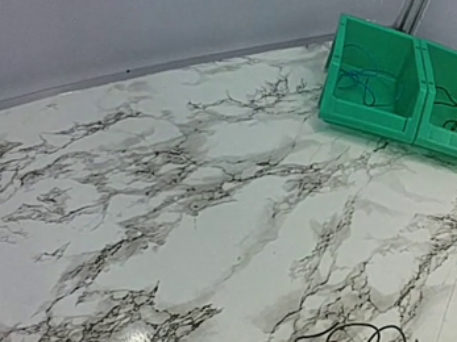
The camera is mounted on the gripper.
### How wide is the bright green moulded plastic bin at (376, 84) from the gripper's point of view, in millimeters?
125 mm.

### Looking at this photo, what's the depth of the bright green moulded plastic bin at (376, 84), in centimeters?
64 cm.

